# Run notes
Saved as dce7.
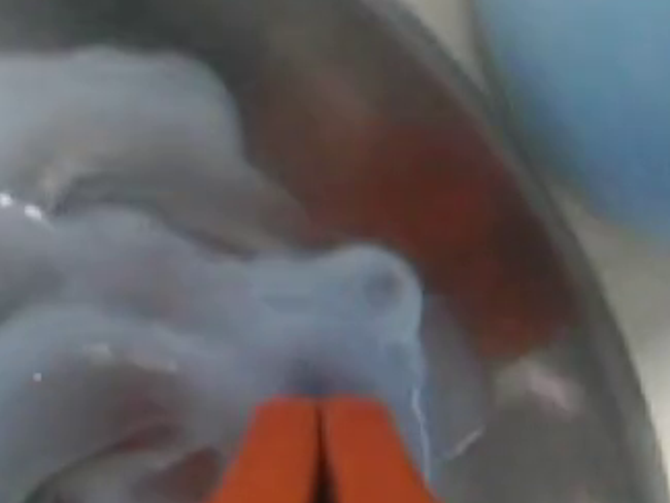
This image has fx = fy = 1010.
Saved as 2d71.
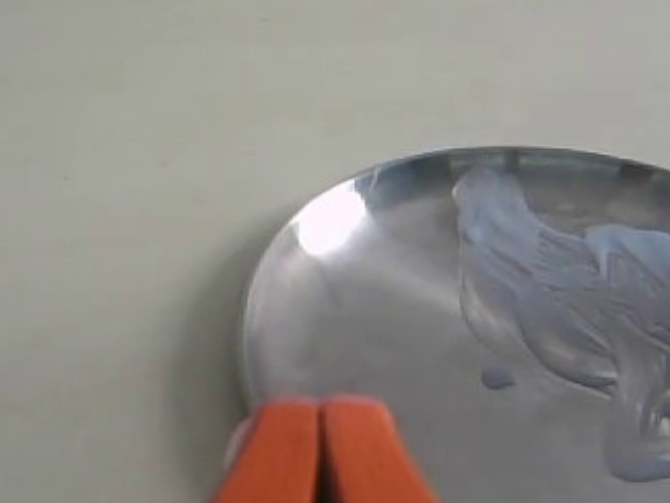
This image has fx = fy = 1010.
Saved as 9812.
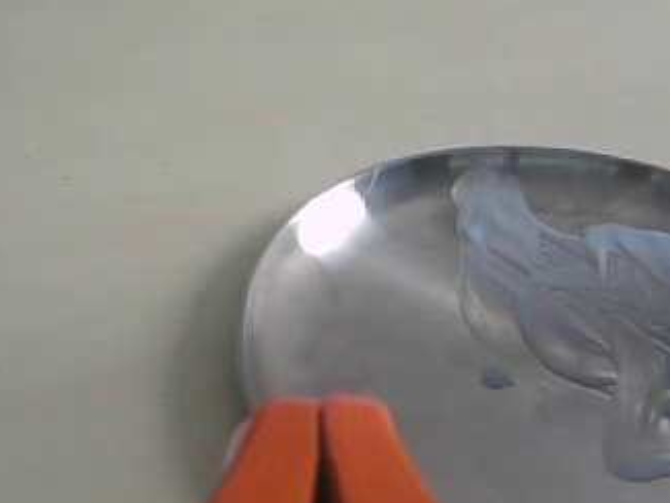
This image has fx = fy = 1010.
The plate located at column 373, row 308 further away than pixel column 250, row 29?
Nope
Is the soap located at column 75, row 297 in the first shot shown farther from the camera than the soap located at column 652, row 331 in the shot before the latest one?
Nope
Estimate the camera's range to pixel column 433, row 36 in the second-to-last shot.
59.9 centimetres
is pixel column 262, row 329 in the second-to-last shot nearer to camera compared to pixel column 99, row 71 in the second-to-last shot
Yep
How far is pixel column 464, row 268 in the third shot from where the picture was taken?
41.9 centimetres
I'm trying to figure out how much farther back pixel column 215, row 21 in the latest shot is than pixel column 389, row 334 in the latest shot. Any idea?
21.7 centimetres
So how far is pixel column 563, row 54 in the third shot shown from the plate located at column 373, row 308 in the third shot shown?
26.1 centimetres
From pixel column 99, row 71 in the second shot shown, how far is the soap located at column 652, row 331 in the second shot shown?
31.7 centimetres
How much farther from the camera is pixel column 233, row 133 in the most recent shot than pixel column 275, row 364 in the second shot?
13.9 centimetres
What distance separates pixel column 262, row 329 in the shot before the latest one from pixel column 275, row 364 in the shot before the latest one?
1.7 centimetres
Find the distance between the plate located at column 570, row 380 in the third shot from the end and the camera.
13.7 centimetres
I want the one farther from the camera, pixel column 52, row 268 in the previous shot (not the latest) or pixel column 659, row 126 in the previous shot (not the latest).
Pixel column 659, row 126 in the previous shot (not the latest)
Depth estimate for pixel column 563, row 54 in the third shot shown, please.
58.7 centimetres
